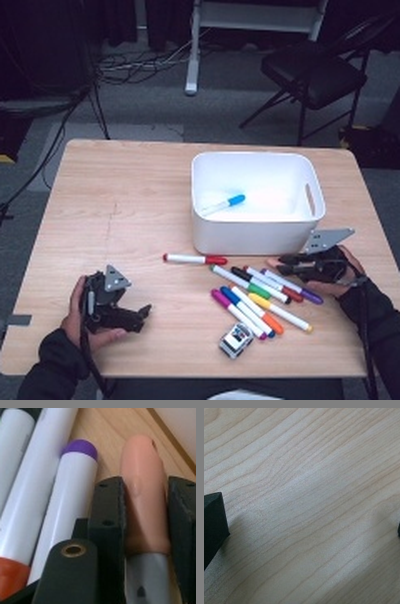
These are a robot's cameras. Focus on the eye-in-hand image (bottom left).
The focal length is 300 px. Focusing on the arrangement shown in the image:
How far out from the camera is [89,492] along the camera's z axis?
0.380ft

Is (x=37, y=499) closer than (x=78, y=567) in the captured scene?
No

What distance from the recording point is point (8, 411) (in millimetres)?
128

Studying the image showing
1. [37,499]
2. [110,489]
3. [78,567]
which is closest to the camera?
[78,567]

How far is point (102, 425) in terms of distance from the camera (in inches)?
5.63

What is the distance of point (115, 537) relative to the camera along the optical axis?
0.232 feet

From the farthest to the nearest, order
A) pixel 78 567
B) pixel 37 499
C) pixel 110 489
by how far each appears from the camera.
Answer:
pixel 37 499 → pixel 110 489 → pixel 78 567

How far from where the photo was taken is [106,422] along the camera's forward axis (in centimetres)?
14.3

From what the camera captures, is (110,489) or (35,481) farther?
(35,481)

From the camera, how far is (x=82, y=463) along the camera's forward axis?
0.117 metres

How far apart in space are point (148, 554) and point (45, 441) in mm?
65

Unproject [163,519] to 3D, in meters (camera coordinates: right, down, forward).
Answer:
(0.020, 0.004, 0.091)

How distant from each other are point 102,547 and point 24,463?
2.47 inches

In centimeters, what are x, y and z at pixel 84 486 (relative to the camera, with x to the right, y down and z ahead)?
(-0.5, -0.7, 11.4)

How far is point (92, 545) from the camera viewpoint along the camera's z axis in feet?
0.229

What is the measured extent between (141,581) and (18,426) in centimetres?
8.3

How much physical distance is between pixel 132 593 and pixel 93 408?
9.9cm

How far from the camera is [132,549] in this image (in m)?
0.088

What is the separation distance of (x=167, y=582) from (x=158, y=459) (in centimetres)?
4.4

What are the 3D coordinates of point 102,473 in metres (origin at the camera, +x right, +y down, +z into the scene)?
(0.002, -0.014, 0.124)

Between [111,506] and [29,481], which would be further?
[29,481]

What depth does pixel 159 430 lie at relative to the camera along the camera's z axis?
14.0 cm
